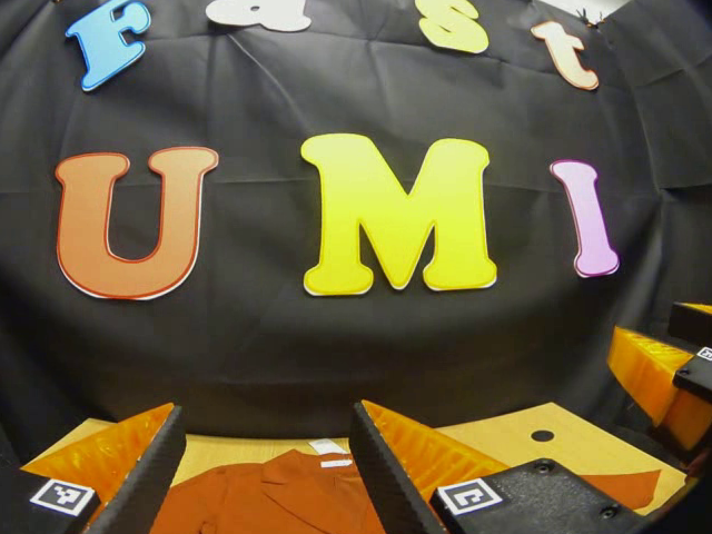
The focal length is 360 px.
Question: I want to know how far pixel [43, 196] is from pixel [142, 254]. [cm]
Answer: 22.0 centimeters.

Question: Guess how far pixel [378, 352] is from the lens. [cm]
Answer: 56.0 centimeters.

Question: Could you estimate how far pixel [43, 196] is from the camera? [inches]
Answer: 15.7 inches.

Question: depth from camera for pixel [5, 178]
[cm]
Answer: 36.4 centimeters.

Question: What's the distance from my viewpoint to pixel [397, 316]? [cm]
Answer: 55.6 centimeters.

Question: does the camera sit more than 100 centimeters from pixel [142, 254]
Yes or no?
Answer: No.

